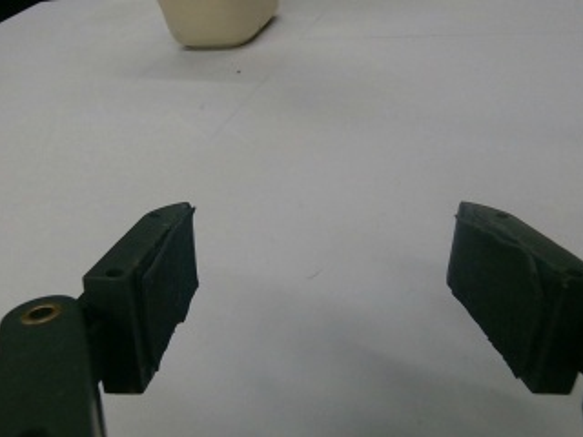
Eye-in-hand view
Input: Estimate the extra distance from the camera to the spot seen at <215, 20> compared with the point at <554, 275>. Roughly is fine. Say it as you would aloud.
Output: twenty-three centimetres
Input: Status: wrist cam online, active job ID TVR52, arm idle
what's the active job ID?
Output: TVR52
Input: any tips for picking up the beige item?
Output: Move the camera to see all of it first, then close the fingers gently around its sides.
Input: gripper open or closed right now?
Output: It's open, with a wide gap between the two fingers.
Input: Could you work out the distance between the point at <70, 88> and the spot seen at <215, 20>? Roughly is fine. Say it as you would aloud.
Output: fourteen centimetres
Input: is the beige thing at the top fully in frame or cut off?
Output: It's cut off by the top edge, so only its lower part shows.
